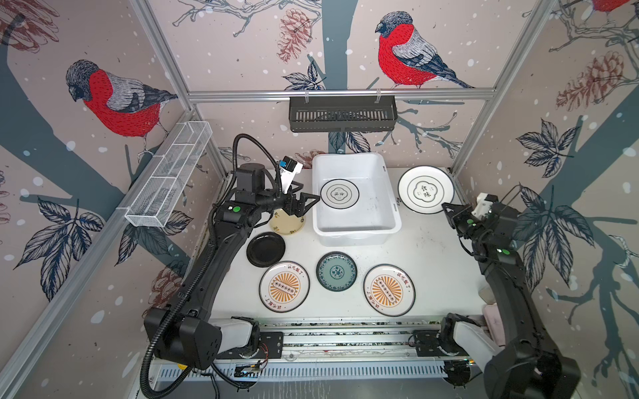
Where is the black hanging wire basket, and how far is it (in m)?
(326, 114), 1.080 m
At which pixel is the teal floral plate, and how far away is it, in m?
(336, 271), 0.898 m
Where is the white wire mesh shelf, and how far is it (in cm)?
(149, 208), 70.7 cm
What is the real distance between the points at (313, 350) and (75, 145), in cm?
82.0
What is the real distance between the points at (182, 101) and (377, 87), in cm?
75.7
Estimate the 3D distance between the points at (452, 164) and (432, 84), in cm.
46.1
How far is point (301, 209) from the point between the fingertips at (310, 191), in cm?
10.0
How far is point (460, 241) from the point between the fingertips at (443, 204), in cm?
14.6
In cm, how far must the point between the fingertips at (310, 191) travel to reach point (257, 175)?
20.0
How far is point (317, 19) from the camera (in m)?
0.791
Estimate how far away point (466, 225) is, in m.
0.675
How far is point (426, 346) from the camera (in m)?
0.739
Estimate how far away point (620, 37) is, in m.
0.535
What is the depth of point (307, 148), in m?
1.173
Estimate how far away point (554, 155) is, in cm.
69.5
